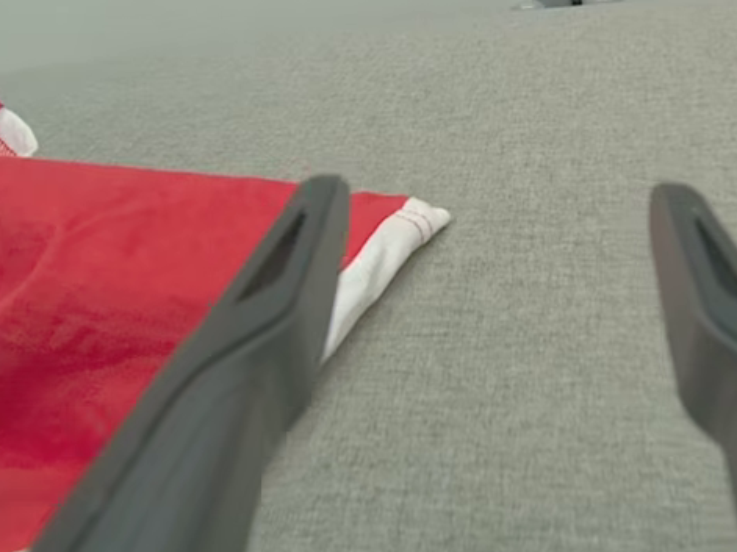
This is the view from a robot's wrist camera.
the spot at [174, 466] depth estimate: 0.07 meters
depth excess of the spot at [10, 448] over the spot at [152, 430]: 0.14 meters
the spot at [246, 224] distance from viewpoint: 0.23 meters
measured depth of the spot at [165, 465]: 0.07 meters
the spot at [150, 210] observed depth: 0.23 meters
